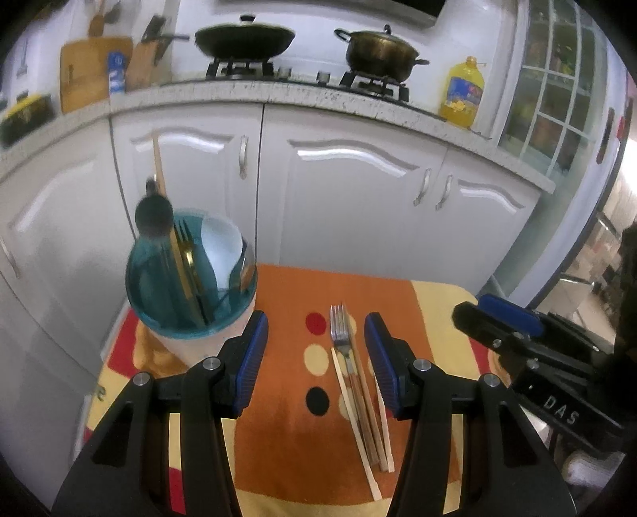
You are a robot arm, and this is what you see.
[request] Tell me: the spot at pixel 216,144 or the spot at pixel 367,292, which is nearer the camera?
(A) the spot at pixel 216,144
(B) the spot at pixel 367,292
[reply] (B) the spot at pixel 367,292
[request] Please compare the spot at pixel 135,156 and the spot at pixel 166,391 and say which is nearer to the camera.
(A) the spot at pixel 166,391
(B) the spot at pixel 135,156
[reply] (A) the spot at pixel 166,391
[request] Need depth of the spot at pixel 450,339 from the camera.
(A) 20.1 centimetres
(B) 53.0 centimetres
(C) 32.7 centimetres
[reply] (C) 32.7 centimetres
[request] Please determine whether the spot at pixel 417,124 is closer to the camera than the spot at pixel 171,271.
(A) No
(B) Yes
[reply] (A) No
[request] Distance of the spot at pixel 450,339 relative to the spot at pixel 171,271?
(A) 38.8 centimetres
(B) 20.9 centimetres
[reply] (A) 38.8 centimetres
[request] What is the direct line distance between the spot at pixel 367,292 and the spot at pixel 417,124?
(A) 76.1 centimetres
(B) 38.3 centimetres
[reply] (B) 38.3 centimetres
